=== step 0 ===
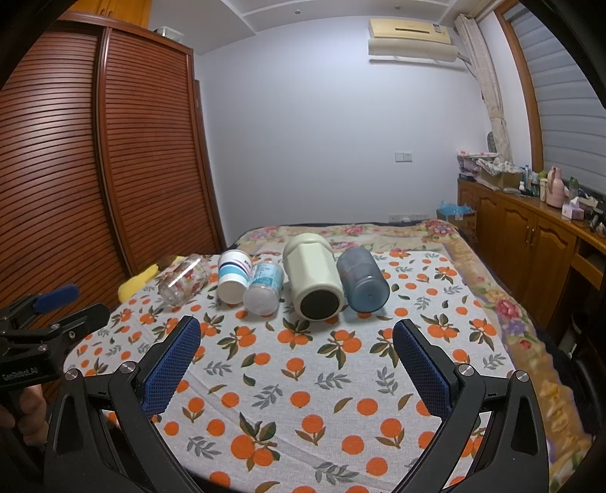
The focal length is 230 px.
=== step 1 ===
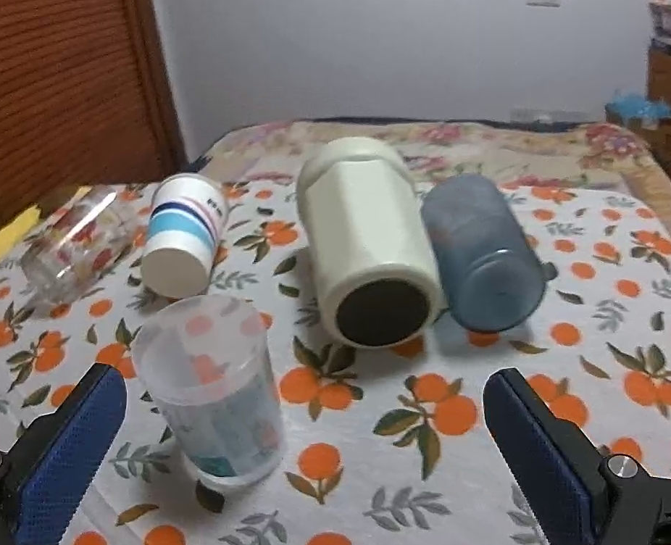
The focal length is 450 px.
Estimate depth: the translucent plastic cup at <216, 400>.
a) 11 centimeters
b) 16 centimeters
b) 16 centimeters
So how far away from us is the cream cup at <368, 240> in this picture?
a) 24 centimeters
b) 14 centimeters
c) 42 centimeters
a) 24 centimeters
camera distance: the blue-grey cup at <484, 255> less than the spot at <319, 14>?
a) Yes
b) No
a) Yes
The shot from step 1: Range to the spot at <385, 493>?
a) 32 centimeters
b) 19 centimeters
b) 19 centimeters
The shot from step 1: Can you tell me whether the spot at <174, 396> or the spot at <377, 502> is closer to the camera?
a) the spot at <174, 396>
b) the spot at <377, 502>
a) the spot at <174, 396>
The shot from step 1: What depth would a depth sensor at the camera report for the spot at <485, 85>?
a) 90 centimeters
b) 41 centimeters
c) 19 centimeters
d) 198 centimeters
d) 198 centimeters
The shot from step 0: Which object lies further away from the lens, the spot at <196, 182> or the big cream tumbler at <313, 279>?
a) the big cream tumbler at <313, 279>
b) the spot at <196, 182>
b) the spot at <196, 182>
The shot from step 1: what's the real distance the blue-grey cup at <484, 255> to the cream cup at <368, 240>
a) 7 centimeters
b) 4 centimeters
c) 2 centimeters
a) 7 centimeters
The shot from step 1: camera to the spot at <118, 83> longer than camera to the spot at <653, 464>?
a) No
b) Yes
b) Yes
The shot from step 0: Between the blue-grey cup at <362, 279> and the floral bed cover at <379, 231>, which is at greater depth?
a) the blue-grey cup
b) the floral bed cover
b) the floral bed cover
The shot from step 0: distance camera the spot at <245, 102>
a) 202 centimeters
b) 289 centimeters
a) 202 centimeters
